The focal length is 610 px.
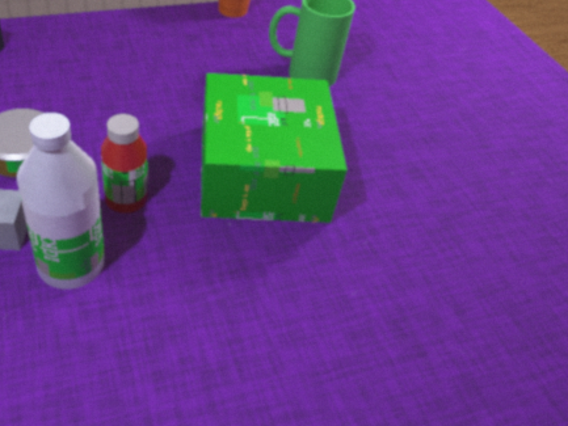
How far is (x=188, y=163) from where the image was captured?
0.702 meters

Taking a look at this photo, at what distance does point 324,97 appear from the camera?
27.05 inches

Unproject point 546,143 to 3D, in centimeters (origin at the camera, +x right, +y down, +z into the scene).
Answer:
(34.0, -9.2, 82.5)

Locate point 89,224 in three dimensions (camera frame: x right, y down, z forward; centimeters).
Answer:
(-17.0, 1.1, 52.2)

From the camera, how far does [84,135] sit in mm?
705

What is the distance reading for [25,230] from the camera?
600mm

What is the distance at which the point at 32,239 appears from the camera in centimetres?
52.7

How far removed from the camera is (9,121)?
2.142 feet

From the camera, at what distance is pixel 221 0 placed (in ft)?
2.984

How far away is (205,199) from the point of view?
0.630 metres

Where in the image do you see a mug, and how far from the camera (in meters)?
(316, 34), 0.769 meters

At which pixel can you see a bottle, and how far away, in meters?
(60,205), 0.481 meters

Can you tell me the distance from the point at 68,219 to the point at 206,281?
15.8 cm
